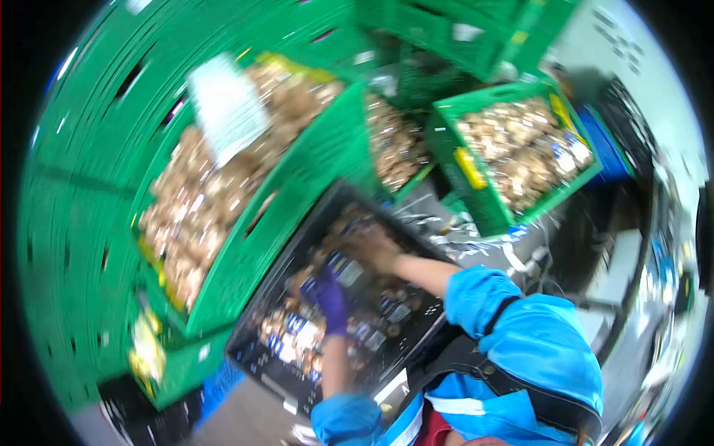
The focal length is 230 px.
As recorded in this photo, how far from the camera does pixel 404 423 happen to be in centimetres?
19.9

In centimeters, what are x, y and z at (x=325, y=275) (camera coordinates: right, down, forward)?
(-10.4, 9.5, 56.8)

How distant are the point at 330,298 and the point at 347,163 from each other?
327 mm

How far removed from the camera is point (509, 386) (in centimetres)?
16.9

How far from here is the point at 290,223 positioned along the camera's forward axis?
47.1 centimetres

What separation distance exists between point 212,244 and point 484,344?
0.450m

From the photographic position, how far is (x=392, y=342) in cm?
62.1

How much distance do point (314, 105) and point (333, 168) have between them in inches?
5.98

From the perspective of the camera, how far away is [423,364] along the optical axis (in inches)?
20.27

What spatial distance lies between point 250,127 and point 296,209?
19.4 centimetres

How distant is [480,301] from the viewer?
0.924 feet

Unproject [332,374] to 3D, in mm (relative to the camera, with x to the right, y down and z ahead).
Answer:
(-70, 276, 403)

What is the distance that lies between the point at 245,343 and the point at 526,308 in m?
0.703

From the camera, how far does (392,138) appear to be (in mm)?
958

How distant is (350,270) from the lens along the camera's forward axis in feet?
1.863

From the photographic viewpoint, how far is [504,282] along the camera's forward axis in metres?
0.296

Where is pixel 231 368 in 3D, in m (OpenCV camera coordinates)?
(-0.886, 0.858, 1.128)

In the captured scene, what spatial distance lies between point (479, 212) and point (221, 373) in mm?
1776
